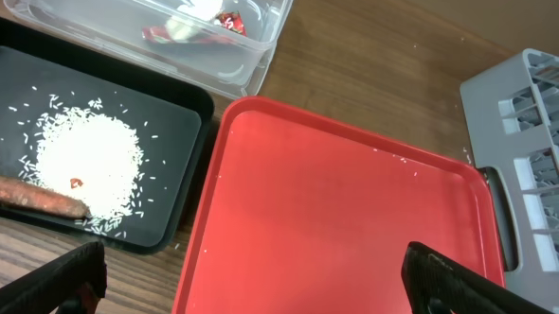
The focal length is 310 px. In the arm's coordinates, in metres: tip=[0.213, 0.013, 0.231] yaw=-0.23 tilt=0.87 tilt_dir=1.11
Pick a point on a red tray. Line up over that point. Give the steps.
Red tray: pixel (324, 194)
Where the gripper would land: (191, 268)
Offset right in the image ≈ 0.157 m
Offset up in the image ≈ 0.090 m
Image right, in the arm's axes = (cos(yaw), sin(yaw)) = (cos(-0.23), sin(-0.23)) = (0.974, -0.228)
Image up, in the arm's axes = (-sin(yaw), cos(yaw)) = (0.228, 0.974)
Move = offset right × image right + offset up × image up = 0.157 × (0.974, -0.228) + 0.090 × (0.228, 0.974) = (0.173, 0.052) m
Goal = tip + move = (0.213, 0.013) + (0.173, 0.052) = (0.386, 0.065) m
Length of the move = √(0.173² + 0.052²) = 0.181 m
Lined up before moving (within 0.02 m)? 0.181 ≥ 0.02, so no
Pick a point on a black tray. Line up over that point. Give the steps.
Black tray: pixel (10, 59)
Where the gripper would land: (191, 268)
Offset right in the image ≈ -0.217 m
Offset up in the image ≈ 0.212 m
Image right, in the arm's axes = (cos(yaw), sin(yaw)) = (cos(-0.23), sin(-0.23)) = (0.974, -0.228)
Image up, in the arm's axes = (-sin(yaw), cos(yaw)) = (0.228, 0.974)
Move = offset right × image right + offset up × image up = -0.217 × (0.974, -0.228) + 0.212 × (0.228, 0.974) = (-0.163, 0.256) m
Goal = tip + move = (0.213, 0.013) + (-0.163, 0.256) = (0.050, 0.269) m
Length of the move = √((-0.163)² + 0.256²) = 0.303 m
Lined up before moving (within 0.02 m)? 0.303 ≥ 0.02, so no
